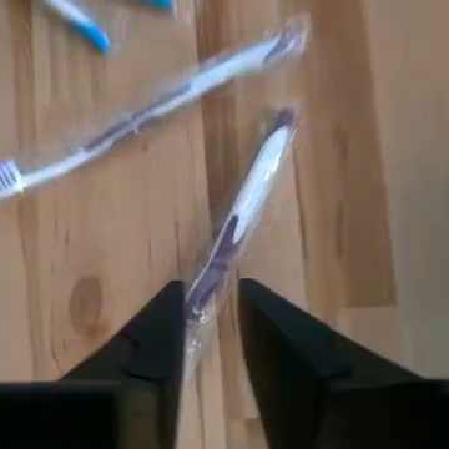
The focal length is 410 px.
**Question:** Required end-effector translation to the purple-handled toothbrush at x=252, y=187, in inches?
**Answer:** right 1.0 inches, up 0.1 inches, forward 3.9 inches

